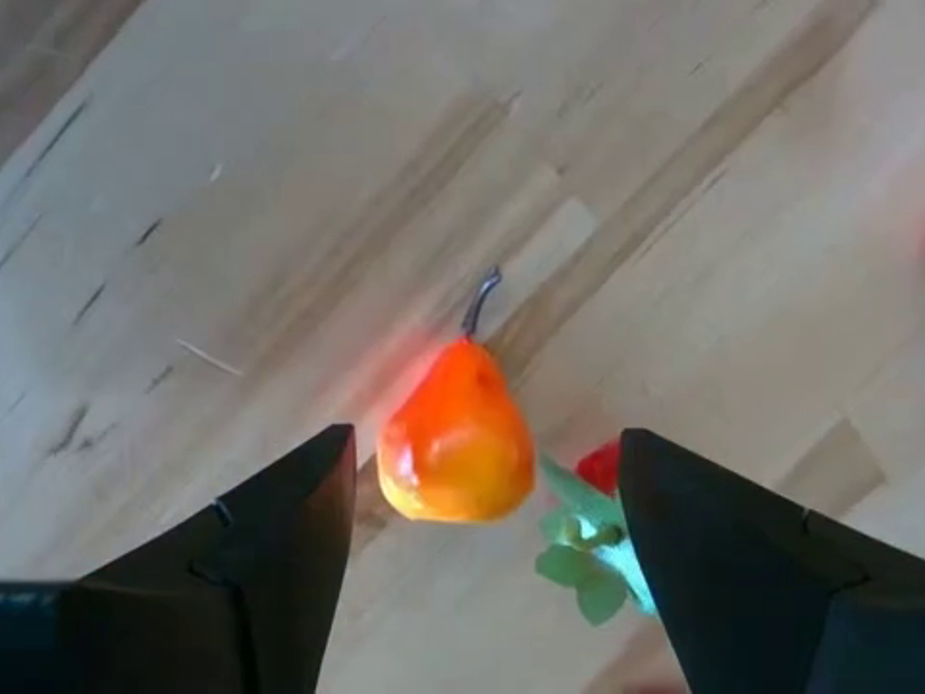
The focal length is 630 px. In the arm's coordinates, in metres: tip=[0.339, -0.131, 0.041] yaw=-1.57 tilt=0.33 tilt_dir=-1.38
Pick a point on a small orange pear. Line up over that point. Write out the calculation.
Small orange pear: pixel (455, 442)
Where the gripper would land: (485, 461)
Offset right in the picture ≈ -0.005 m
Offset up in the picture ≈ 0.004 m
Picture right, in the arm's axes = (cos(yaw), sin(yaw)) = (cos(-1.57), sin(-1.57)) = (0.001, -1.000)
Picture up, in the arm's axes = (-sin(yaw), cos(yaw)) = (1.000, 0.001)
Move = offset right × picture right + offset up × picture up = -0.005 × (0.001, -1.000) + 0.004 × (1.000, 0.001) = (0.004, 0.005) m
Goal = tip + move = (0.339, -0.131) + (0.004, 0.005) = (0.343, -0.126) m
Distance to move = √(0.004² + 0.005²) = 0.006 m
Lined up before the move (within 0.02 m)? 0.006 < 0.02, so yes
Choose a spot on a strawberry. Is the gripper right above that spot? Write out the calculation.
Strawberry: pixel (592, 506)
Where the gripper would land: (485, 461)
Offset right in the picture ≈ 0.032 m
Offset up in the picture ≈ -0.023 m
Picture right, in the arm's axes = (cos(yaw), sin(yaw)) = (cos(-1.57), sin(-1.57)) = (0.001, -1.000)
Picture up, in the arm's axes = (-sin(yaw), cos(yaw)) = (1.000, 0.001)
Move = offset right × picture right + offset up × picture up = 0.032 × (0.001, -1.000) + (-0.023) × (1.000, 0.001) = (-0.023, -0.032) m
Goal = tip + move = (0.339, -0.131) + (-0.023, -0.032) = (0.316, -0.163) m
Distance to move = √((-0.023)² + (-0.032)²) = 0.039 m
Lined up (within 0.02 m)? 0.039 ≥ 0.02, so no
